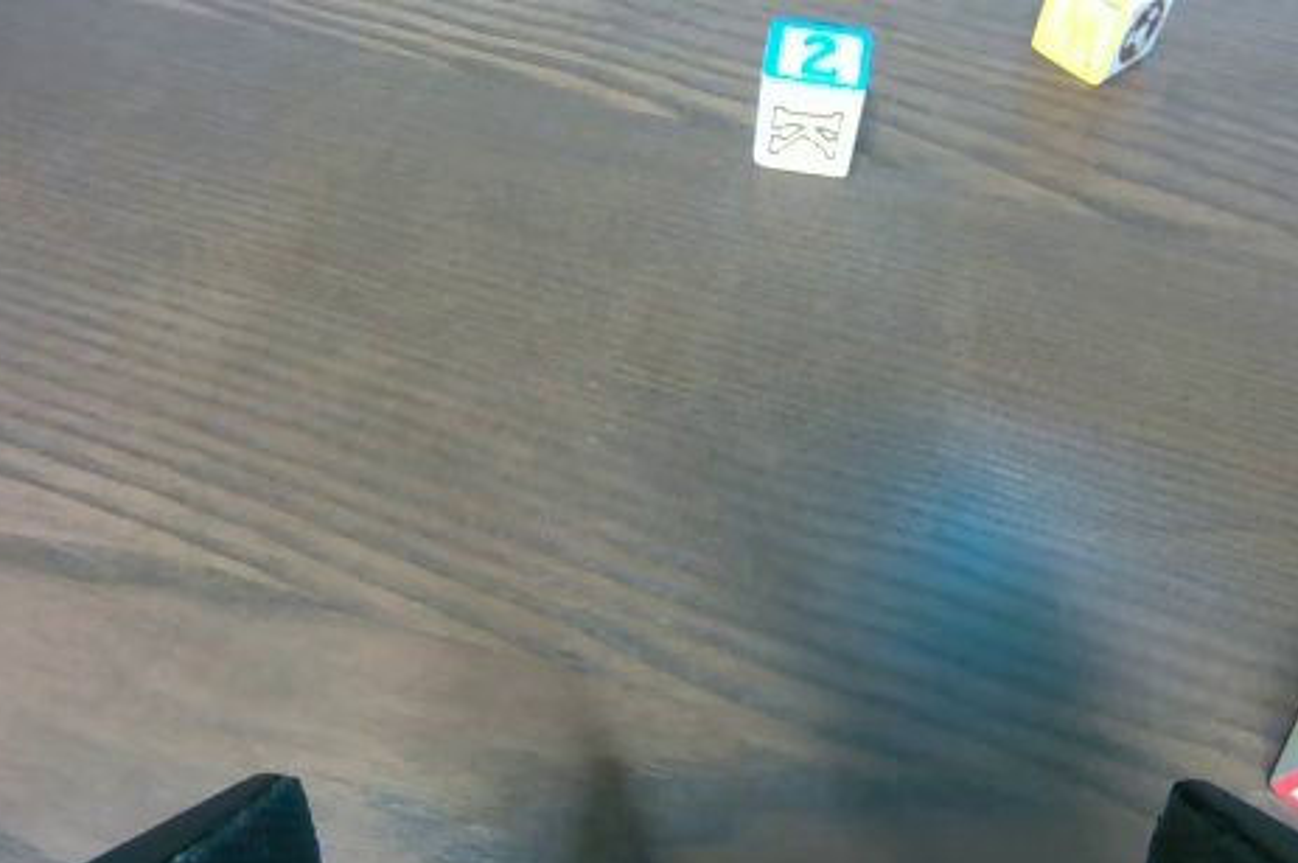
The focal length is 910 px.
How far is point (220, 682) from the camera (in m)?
0.188
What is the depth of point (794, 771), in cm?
18.6
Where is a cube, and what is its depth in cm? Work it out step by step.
Position in the image: (1075, 43)
Edges: (1033, 43), (1153, 43)
Apparent size = 1153 − 1033 = 120 px
Physical size ≈ 4.0 cm
Depth = focal length × physical size ÷ apparent size = 910 × 4.0 ÷ 120 = 30.3 cm
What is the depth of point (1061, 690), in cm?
19.8
